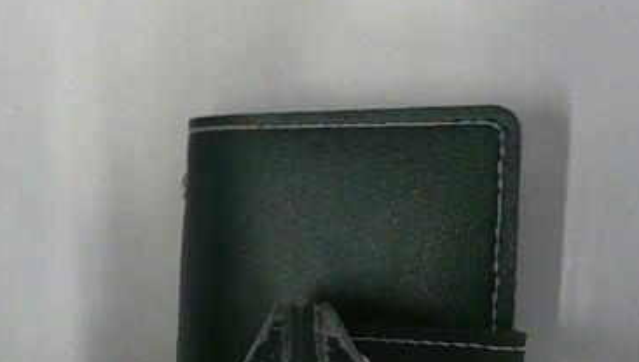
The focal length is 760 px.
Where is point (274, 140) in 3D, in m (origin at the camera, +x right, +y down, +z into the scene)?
(-0.009, -0.008, 0.155)

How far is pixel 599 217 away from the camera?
5.43 inches

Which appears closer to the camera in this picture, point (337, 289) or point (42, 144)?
point (337, 289)

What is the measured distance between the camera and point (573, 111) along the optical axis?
14.2cm

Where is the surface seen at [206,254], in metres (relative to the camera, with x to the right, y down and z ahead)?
(-0.024, 0.016, 0.161)

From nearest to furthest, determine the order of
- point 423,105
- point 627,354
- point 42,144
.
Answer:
point 627,354, point 423,105, point 42,144

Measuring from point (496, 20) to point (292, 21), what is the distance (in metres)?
0.049

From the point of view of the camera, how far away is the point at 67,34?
217 mm

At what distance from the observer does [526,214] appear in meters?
0.145

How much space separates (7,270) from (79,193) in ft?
0.124

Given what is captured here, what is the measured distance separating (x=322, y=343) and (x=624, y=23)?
0.262 feet

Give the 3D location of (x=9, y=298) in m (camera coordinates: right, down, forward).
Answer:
(-0.092, 0.035, 0.222)

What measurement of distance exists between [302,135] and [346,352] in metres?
0.054

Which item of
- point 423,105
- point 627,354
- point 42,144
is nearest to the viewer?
point 627,354

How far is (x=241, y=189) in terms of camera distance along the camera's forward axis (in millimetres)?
158

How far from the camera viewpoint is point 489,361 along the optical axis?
13.3 cm

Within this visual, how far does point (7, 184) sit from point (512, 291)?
0.157 metres

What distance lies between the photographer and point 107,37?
20.8 cm

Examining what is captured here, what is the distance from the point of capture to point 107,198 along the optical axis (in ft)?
0.667

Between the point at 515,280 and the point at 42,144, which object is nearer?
the point at 515,280

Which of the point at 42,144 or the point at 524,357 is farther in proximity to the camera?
the point at 42,144

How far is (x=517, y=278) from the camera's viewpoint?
14.4 cm
